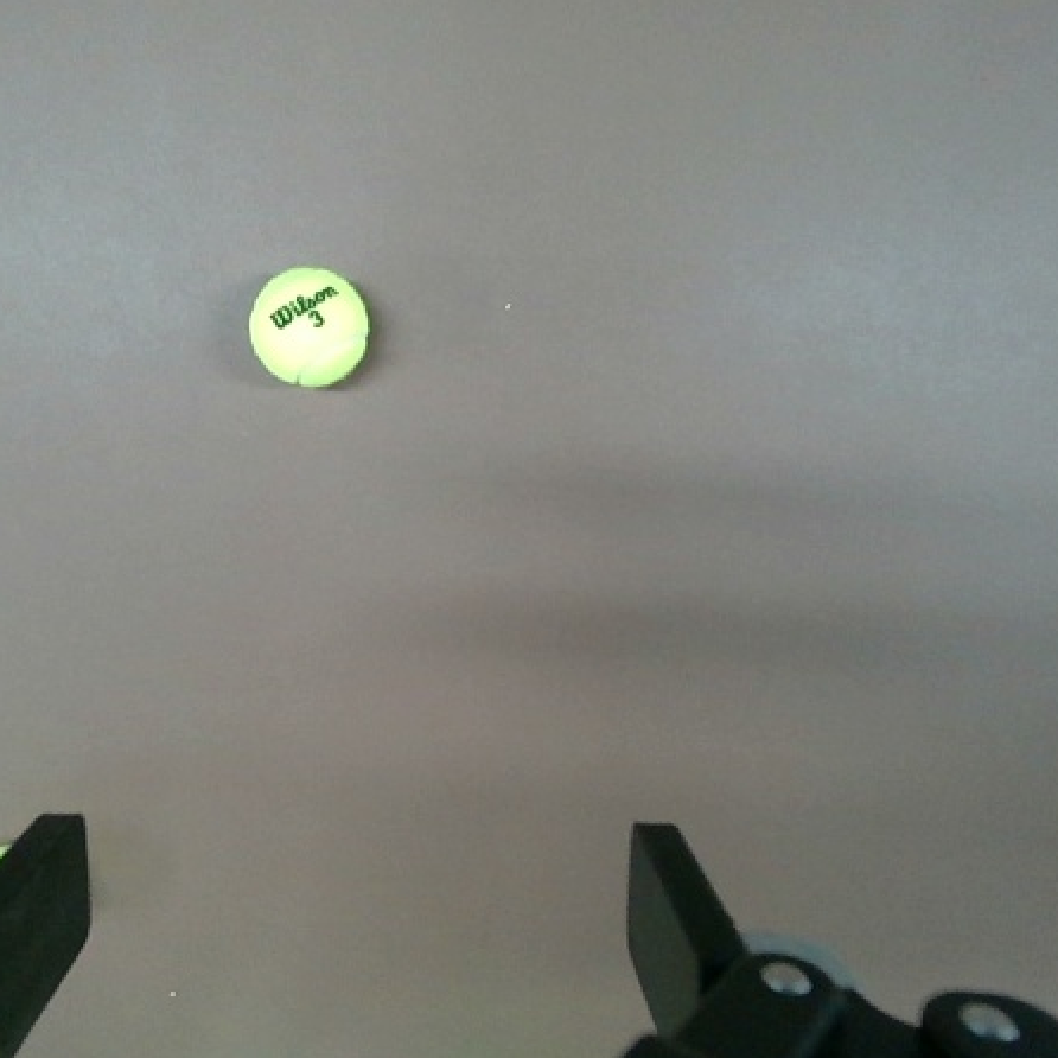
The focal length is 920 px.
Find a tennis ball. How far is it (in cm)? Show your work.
Position in the image: (307, 326)
Edge pixels: (250, 328), (368, 328)
Span in pixels = 368 - 250 = 118 px
Actual span: about 6.7 cm
Depth = focal length * actual span / span in pixels = 920 * 6.7 / 118 = 52.2 cm
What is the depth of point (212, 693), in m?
0.61
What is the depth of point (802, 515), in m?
0.61
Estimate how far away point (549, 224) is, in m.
0.57
